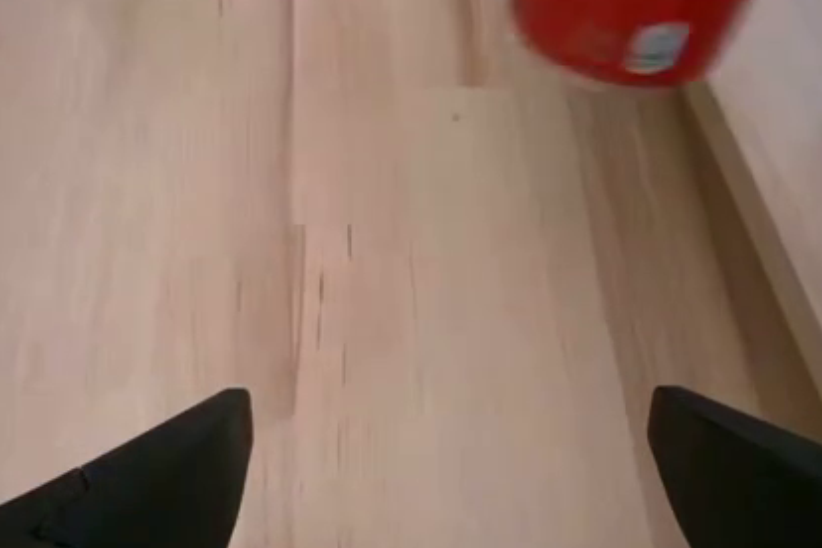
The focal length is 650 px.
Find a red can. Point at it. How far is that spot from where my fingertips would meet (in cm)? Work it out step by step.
Where the fingertips would meet: at (462, 410), depth: about 10.9 cm
Red can: at (626, 0), depth: about 15.6 cm
Ahead = object depth - fingertip depth = 15.6 - 10.9 = 4.7 cm
Right of the fingertips: about 4.5 cm
Down from the fingertips: about -9.1 cm
Distance = sqrt(ahead^2 + right^2 + down^2) = sqrt(4.7^2 + 4.5^2 + (-9.1)^2) = 11.2 cm
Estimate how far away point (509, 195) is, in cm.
24.8
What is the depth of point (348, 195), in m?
0.242
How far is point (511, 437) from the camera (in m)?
0.209
